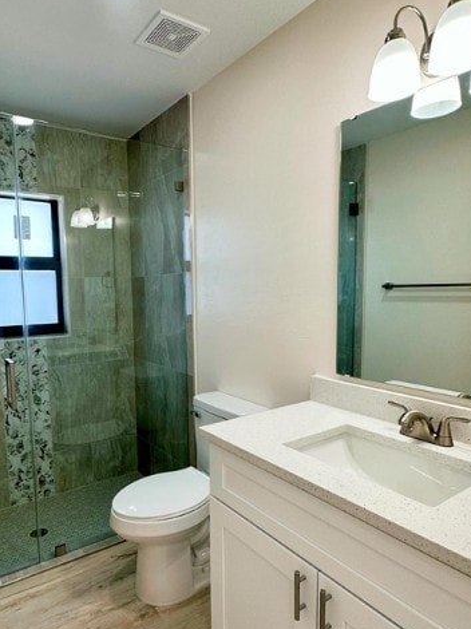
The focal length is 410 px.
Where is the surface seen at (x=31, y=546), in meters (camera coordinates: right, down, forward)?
(-1.06, 1.21, 1.99)

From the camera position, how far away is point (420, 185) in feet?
4.50

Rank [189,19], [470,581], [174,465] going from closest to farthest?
1. [470,581]
2. [189,19]
3. [174,465]

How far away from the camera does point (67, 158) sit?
2.50 m

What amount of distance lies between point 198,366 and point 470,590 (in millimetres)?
1723

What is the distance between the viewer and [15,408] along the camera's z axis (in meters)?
2.36

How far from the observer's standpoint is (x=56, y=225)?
2459mm

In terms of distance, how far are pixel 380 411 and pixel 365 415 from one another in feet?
0.18

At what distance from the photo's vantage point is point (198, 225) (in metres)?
2.24

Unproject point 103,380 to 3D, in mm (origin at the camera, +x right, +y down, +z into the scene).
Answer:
(-915, 460, 2734)

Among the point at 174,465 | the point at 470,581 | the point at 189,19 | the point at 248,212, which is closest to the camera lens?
the point at 470,581

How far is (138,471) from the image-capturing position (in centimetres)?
282

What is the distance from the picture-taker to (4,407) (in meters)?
2.34

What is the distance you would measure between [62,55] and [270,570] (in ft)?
6.89

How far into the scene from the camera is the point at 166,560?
5.50ft

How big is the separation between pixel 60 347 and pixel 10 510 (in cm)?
103

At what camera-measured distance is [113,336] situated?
276cm

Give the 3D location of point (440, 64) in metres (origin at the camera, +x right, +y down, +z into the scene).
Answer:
(0.54, -0.66, 1.21)

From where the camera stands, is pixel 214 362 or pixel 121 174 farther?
pixel 121 174

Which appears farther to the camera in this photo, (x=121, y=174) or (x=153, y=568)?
(x=121, y=174)

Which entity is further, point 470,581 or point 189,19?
point 189,19

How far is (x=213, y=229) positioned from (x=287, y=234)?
20.1 inches

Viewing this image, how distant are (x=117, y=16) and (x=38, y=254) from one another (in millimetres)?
1356
